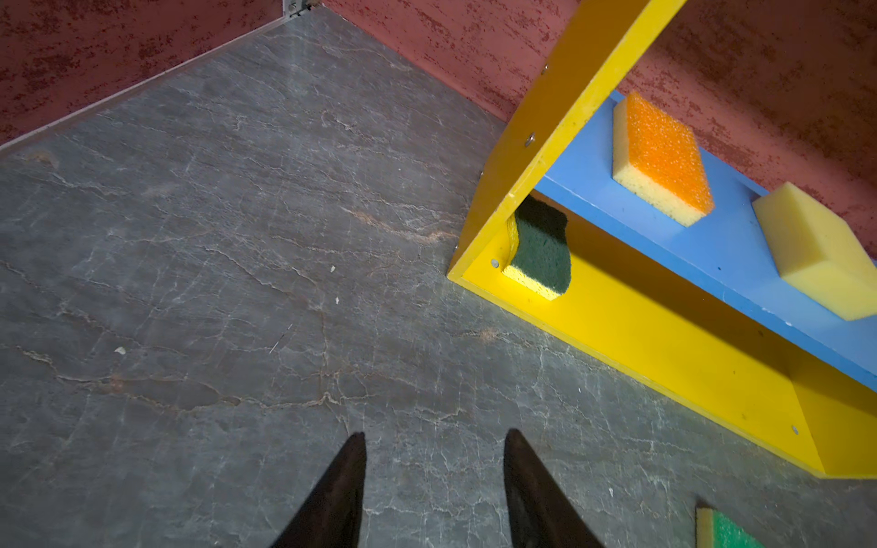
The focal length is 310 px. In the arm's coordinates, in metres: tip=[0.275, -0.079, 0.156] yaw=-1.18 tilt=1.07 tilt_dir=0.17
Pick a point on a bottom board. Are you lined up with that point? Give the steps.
Bottom board: at (641, 332)
Where the gripper would land if lowered vertically: (351, 467)
Error right in the image ≈ 0.315 m
Error up in the image ≈ 0.127 m
Image right, in the arm's axes = (cos(yaw), sin(yaw)) = (cos(-1.18), sin(-1.18)) = (0.381, -0.925)
Image up, in the arm's axes = (-sin(yaw), cos(yaw)) = (0.925, 0.381)
Move = error right * image right + error up * image up = 0.315 * (0.381, -0.925) + 0.127 * (0.925, 0.381) = (0.237, -0.243) m
Goal = tip + move = (0.275, -0.079) + (0.237, -0.243) = (0.512, -0.322) m
Distance to move = sqrt(0.237^2 + (-0.243)^2) = 0.339 m
Lined up (within 0.02 m)? 0.339 >= 0.02, so no
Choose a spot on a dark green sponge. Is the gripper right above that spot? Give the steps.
Dark green sponge: at (543, 249)
Where the gripper would land if lowered vertically: (351, 467)
Error right in the image ≈ 0.173 m
Error up in the image ≈ 0.188 m
Image right, in the arm's axes = (cos(yaw), sin(yaw)) = (cos(-1.18), sin(-1.18)) = (0.381, -0.925)
Image up, in the arm's axes = (-sin(yaw), cos(yaw)) = (0.925, 0.381)
Move = error right * image right + error up * image up = 0.173 * (0.381, -0.925) + 0.188 * (0.925, 0.381) = (0.240, -0.088) m
Goal = tip + move = (0.275, -0.079) + (0.240, -0.088) = (0.515, -0.167) m
Distance to move = sqrt(0.240^2 + (-0.088)^2) = 0.256 m
Lined up (within 0.02 m)? 0.256 >= 0.02, so no
